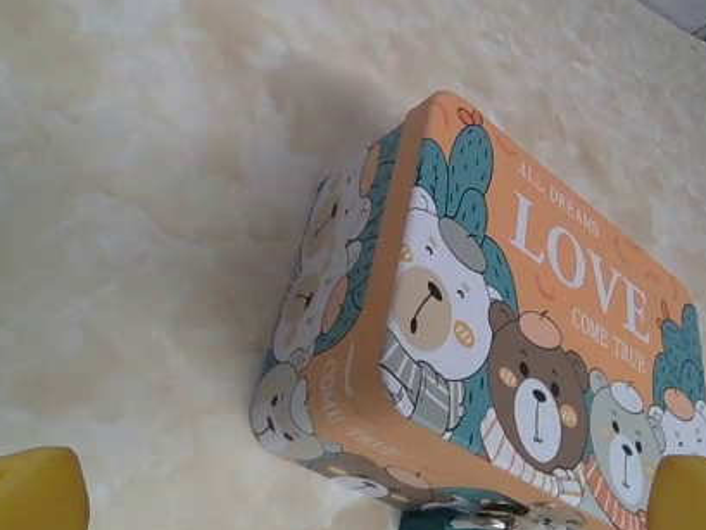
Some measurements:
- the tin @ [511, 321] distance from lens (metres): 0.223
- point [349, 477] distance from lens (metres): 0.239
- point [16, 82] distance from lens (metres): 0.223
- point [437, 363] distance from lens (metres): 0.194
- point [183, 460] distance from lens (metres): 0.215
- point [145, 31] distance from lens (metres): 0.263
